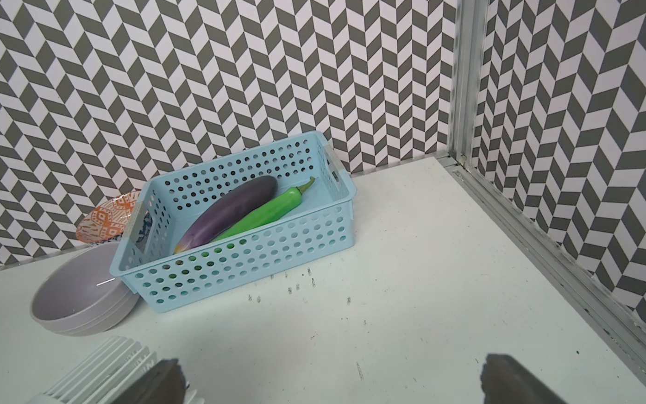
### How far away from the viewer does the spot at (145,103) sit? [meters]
0.458m

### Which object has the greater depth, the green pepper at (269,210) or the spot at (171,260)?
the green pepper at (269,210)

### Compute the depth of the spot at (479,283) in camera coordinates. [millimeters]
374mm

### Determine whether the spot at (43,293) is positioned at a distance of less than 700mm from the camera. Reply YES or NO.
YES

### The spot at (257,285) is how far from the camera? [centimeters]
40.3cm

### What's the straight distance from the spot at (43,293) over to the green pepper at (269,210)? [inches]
11.7in

